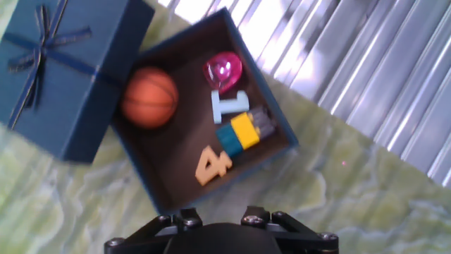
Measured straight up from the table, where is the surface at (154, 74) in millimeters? 54
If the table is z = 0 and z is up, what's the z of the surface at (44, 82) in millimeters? 75
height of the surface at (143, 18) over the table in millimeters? 81
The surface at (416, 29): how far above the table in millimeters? 0
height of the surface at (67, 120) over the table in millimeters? 95
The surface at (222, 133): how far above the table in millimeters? 27
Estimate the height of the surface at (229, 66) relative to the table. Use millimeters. 21
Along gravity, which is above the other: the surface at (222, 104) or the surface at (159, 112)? surface at (159, 112)
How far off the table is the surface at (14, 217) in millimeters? 0
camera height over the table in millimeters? 368
